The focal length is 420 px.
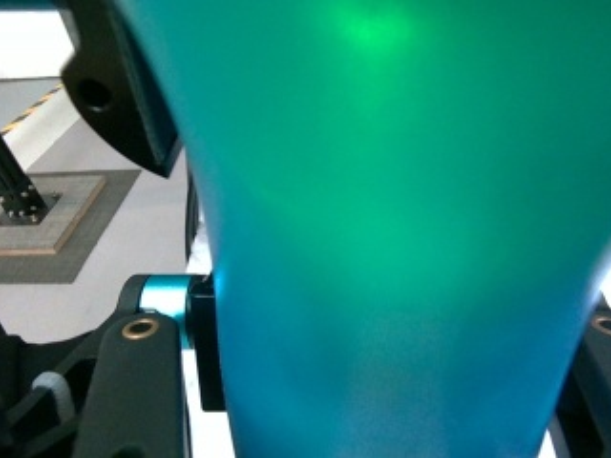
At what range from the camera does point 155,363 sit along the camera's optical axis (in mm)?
64

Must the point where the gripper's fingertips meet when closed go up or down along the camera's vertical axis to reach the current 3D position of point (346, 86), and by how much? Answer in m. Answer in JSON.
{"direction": "up", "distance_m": 0.020}

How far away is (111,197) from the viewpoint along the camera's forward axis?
156.8 centimetres

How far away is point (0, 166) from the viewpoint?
1.305m

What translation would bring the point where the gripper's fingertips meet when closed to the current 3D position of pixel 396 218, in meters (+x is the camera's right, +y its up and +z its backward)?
(0.001, 0.007, 0.066)

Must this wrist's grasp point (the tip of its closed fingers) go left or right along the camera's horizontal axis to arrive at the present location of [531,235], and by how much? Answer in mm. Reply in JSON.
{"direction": "right", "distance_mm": 17}

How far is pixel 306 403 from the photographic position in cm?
6.3

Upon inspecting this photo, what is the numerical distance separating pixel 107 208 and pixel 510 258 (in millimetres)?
1647

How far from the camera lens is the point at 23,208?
141.3 cm

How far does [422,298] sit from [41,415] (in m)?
0.061

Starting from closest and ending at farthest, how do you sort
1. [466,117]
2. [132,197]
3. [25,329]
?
1. [466,117]
2. [25,329]
3. [132,197]

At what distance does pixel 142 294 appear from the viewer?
8.7 cm

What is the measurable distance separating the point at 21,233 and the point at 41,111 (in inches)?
46.82

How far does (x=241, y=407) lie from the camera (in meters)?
0.072

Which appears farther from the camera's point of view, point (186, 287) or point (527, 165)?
point (186, 287)

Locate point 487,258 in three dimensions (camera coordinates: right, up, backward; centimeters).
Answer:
(2.1, -0.3, -4.8)

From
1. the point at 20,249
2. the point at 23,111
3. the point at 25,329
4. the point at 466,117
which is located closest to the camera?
the point at 466,117

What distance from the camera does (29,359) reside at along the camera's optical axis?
0.344 metres

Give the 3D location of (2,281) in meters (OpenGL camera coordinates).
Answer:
(-0.932, -0.162, -1.268)

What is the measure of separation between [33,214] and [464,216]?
1.685 meters

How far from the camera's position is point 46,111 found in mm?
2241

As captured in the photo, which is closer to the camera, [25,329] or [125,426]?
[125,426]

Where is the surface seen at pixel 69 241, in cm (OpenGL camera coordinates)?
(-79.0, -4.2, -138.4)

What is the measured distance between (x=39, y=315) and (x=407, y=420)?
1.357 m

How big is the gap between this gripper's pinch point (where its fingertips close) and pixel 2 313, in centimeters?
139.5

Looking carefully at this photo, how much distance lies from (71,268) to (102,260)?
9.1 cm

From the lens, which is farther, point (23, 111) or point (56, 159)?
point (23, 111)
